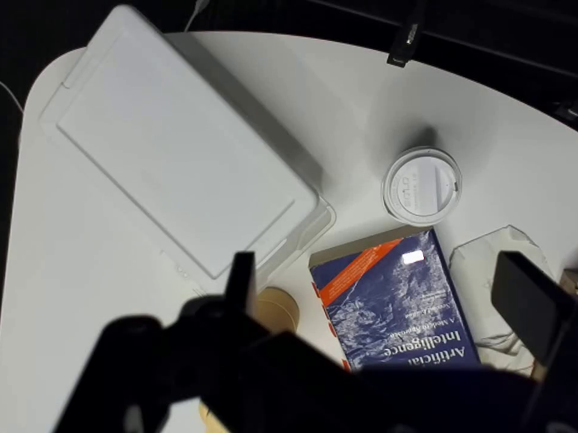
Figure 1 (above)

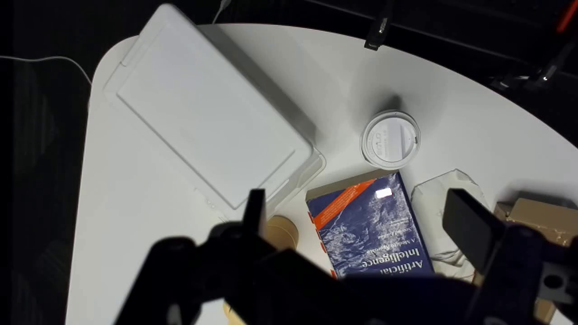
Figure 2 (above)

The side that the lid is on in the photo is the right.
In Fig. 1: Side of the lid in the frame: right.
